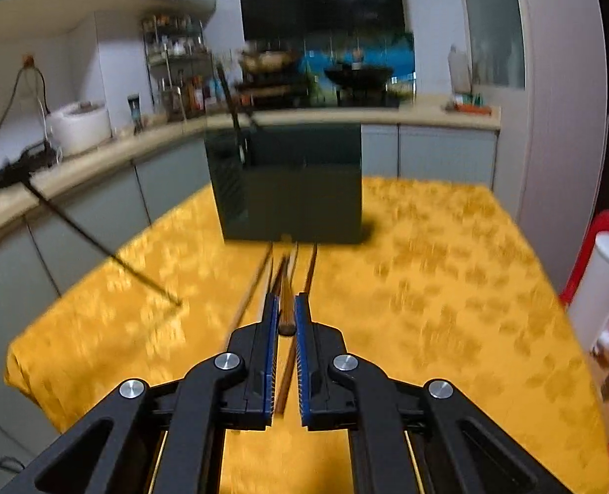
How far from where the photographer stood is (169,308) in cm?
33.0

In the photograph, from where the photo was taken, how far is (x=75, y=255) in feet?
2.235

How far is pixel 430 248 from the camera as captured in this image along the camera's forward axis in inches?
15.82

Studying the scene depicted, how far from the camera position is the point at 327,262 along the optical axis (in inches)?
15.54

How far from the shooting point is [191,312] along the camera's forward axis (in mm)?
324

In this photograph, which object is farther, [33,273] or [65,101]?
[65,101]

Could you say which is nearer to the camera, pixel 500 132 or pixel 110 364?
pixel 110 364

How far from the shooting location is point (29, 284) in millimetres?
533

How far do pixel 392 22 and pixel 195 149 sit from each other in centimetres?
110.0

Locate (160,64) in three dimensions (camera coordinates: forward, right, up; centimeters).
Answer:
(124.6, -74.0, 94.4)

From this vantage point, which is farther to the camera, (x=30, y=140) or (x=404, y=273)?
(x=30, y=140)

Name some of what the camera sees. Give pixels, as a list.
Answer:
- brown chopstick (286, 296)

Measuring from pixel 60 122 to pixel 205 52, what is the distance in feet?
3.106

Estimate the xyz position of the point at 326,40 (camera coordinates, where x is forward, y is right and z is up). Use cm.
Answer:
(134.6, 13.1, 108.9)

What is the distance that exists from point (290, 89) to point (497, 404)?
4.342 ft

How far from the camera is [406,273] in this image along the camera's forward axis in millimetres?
360

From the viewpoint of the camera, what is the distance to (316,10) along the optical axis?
116.8cm

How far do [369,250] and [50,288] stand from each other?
79.4 centimetres
